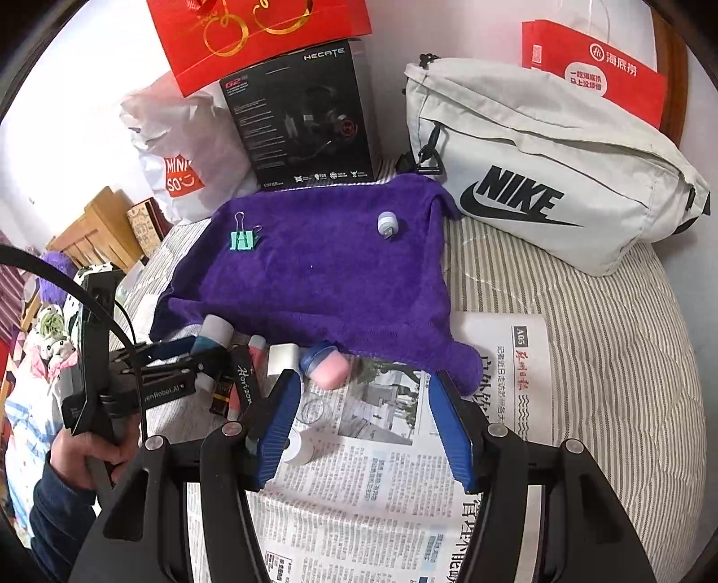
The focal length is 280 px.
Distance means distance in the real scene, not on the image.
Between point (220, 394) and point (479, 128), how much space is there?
1.260ft

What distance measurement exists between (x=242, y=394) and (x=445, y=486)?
18.4cm

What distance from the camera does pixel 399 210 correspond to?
1.100ft

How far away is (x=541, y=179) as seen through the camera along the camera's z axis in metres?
0.211

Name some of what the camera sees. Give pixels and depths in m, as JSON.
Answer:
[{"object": "small white cap", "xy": [296, 449], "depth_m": 0.175}, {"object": "grey Nike bag", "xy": [552, 171], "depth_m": 0.202}, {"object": "small white USB light", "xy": [387, 223], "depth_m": 0.307}, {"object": "mint-green binder clip", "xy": [245, 241], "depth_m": 0.353}, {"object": "black headset box", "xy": [305, 121], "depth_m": 0.336}, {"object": "purple towel", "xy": [323, 278], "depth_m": 0.300}]

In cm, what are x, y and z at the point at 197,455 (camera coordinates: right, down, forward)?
(-5.2, 4.7, 6.4)

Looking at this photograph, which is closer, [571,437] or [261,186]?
[571,437]

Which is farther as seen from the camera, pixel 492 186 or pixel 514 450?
pixel 492 186

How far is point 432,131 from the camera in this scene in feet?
0.848

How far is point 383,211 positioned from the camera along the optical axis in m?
0.343

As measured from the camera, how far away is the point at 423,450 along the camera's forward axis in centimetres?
18.7

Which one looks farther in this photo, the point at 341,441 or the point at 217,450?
the point at 341,441

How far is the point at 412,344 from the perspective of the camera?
20.7 centimetres

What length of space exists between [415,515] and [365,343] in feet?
0.474

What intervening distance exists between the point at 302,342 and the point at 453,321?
14.2 cm

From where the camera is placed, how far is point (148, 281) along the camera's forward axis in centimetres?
38.8

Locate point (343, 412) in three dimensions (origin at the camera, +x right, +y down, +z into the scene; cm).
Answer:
(-1.7, 8.9, 21.7)

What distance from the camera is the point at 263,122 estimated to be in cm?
33.8
